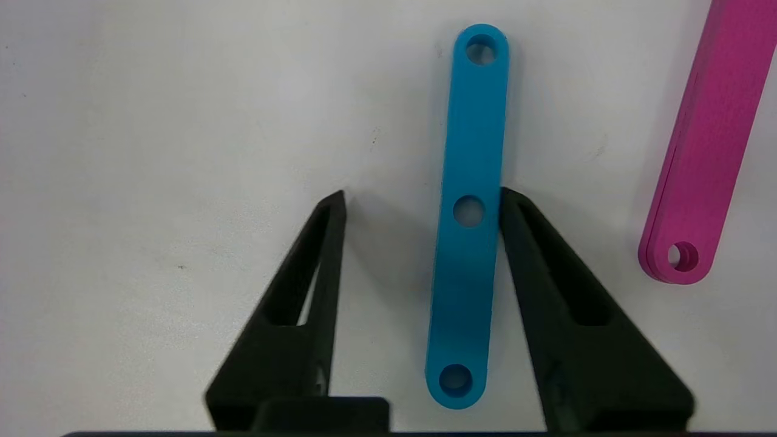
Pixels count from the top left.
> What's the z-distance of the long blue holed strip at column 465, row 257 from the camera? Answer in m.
Depth: 0.12 m.
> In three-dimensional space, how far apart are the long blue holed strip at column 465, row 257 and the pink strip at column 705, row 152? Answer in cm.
Just about 8 cm.
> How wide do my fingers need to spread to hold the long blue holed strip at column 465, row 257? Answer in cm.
Close to 2 cm.
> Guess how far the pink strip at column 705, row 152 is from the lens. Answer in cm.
It's 12 cm away.
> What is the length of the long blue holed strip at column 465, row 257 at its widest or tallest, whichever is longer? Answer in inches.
My estimate is 5 in.
